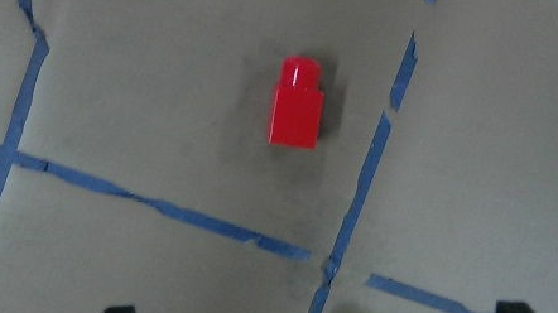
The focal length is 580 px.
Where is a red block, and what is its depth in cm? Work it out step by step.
Position in the image: (298, 96)
Edge pixels: (291, 145), (305, 58)
Size in pixels = √((305 - 291)² + (145 - 58)²) = 88 px
Physical size ≈ 5.8 cm
Distance = focal length × physical size / size in pixels = 580 × 5.8 / 88 = 38.2 cm
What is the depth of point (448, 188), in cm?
42.0
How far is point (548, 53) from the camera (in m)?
0.42
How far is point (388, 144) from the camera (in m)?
0.41
